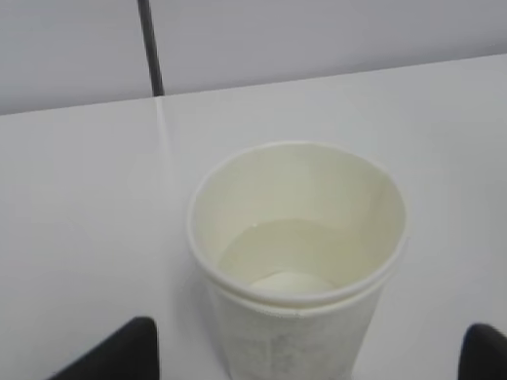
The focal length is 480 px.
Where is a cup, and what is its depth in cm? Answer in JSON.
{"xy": [297, 223], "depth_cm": 19.7}
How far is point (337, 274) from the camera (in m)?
0.216
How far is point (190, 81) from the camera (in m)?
0.390
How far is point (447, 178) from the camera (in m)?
0.304
